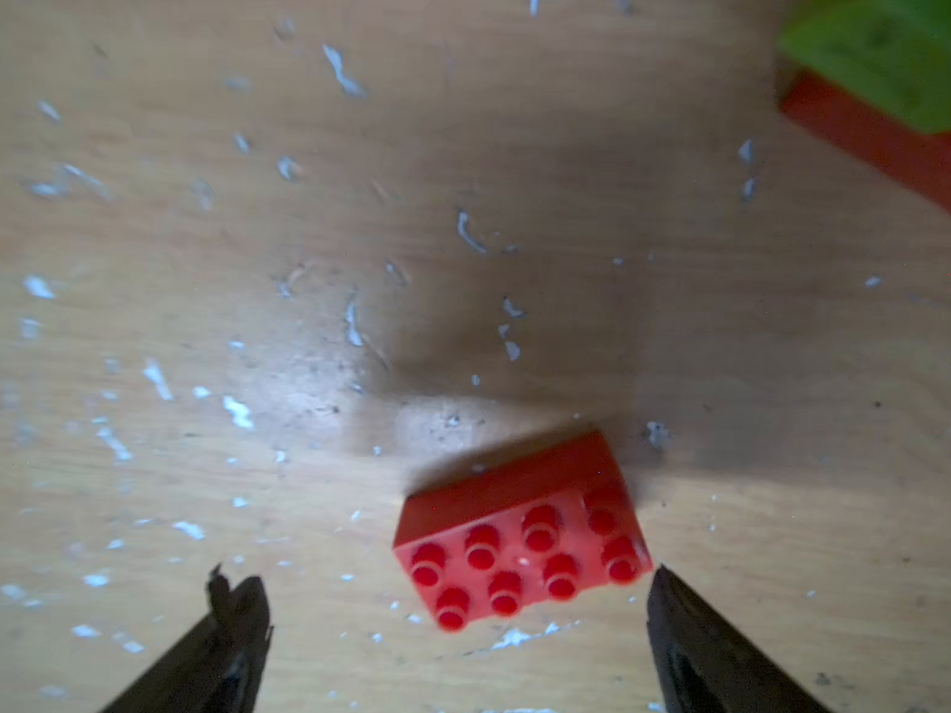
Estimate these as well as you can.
How far are the pincers' tips from the green brick at (931, 59), in mm? Roughly is fine.
=> About 117 mm.
